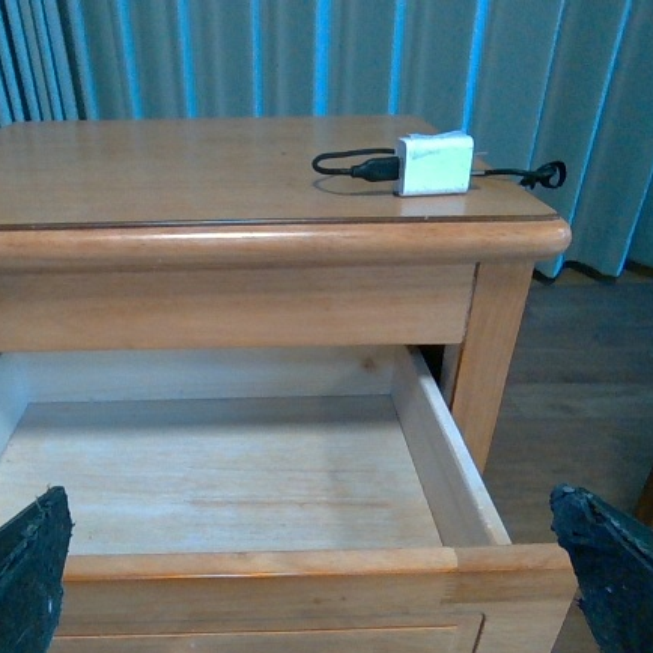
Should the end effector go left or right so it's aligned with the drawer near (224, 569)? Use a full sentence.
=> Compared with the jaws, the drawer near (224, 569) is off to the left.
how far till the fingertips are even with the drawer near (224, 569)
Roughly is fine. Use a full sentence.
=> Along where the gripper points, the separation between its tips and the drawer near (224, 569) is 4 inches.
In this picture, the white charger near (438, 163) is left of the gripper or right? Use a full sentence.
=> The side of the gripper that the white charger near (438, 163) is on is the right.
Forward gap along the tool axis between gripper tips and the white charger near (438, 163)? Roughly is fine. Use a full sentence.
=> Along the gripper's pointing direction, the white charger near (438, 163) lies ahead of the fingertips by 13 inches.
In camera terms, does the TCP go up or down to point at the drawer near (224, 569)? Use a full sentence.
=> To line up on the drawer near (224, 569), the camera view shows the gripper should go down.
